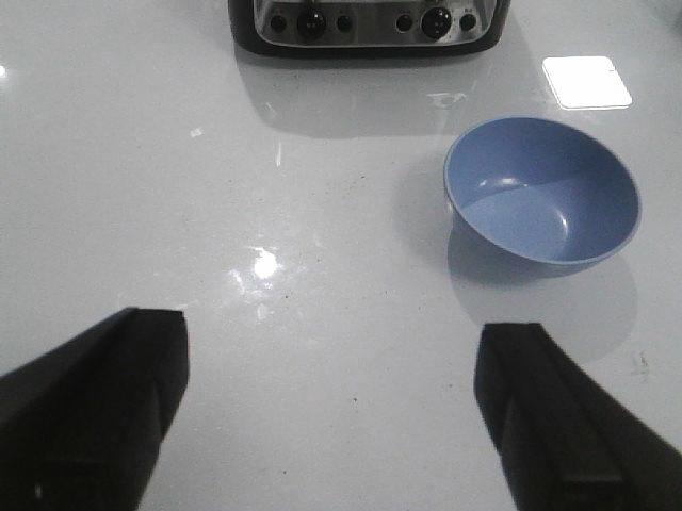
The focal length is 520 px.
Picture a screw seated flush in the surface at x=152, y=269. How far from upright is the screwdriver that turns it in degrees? 0°
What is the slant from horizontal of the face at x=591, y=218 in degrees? 62°
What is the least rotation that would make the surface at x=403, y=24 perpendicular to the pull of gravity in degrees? 65°
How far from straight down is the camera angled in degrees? 32°
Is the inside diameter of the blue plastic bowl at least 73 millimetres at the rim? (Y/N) Y
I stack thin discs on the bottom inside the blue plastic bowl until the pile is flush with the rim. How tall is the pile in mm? 56 millimetres
